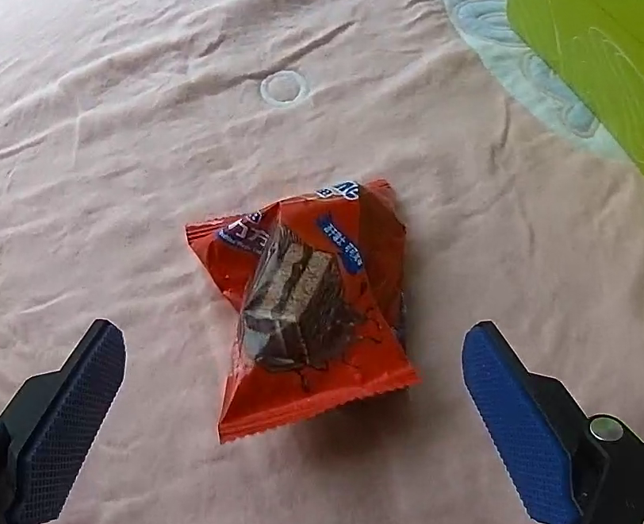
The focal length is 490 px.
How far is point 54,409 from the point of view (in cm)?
7.9

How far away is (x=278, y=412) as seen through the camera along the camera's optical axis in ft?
0.46

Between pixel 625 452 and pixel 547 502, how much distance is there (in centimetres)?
1.6

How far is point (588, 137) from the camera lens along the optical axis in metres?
0.21

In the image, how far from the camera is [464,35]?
251 mm

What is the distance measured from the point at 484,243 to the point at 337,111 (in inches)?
3.78

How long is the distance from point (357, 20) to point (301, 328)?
0.659 ft

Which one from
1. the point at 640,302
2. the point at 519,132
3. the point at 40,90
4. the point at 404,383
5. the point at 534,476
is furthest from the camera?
the point at 40,90

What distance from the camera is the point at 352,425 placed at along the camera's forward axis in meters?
0.16

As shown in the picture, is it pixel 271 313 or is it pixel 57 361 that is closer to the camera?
pixel 271 313

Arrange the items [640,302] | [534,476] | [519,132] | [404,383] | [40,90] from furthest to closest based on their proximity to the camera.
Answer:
[40,90]
[519,132]
[640,302]
[404,383]
[534,476]

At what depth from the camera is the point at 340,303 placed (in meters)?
0.15

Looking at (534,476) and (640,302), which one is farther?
(640,302)

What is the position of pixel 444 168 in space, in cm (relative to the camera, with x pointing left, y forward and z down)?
(-5.4, 20.8, -4.0)

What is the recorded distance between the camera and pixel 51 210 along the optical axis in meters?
0.21

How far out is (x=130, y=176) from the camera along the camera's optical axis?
0.722ft

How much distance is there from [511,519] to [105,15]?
1.228ft

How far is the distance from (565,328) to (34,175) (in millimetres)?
262

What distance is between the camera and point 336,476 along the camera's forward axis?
15.3 cm

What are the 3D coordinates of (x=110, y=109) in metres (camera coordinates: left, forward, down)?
(0.117, 0.244, -0.083)

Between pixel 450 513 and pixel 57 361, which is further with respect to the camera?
pixel 57 361

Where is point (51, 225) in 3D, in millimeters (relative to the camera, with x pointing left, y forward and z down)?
(130, 210, -15)

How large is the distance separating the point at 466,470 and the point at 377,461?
0.099ft
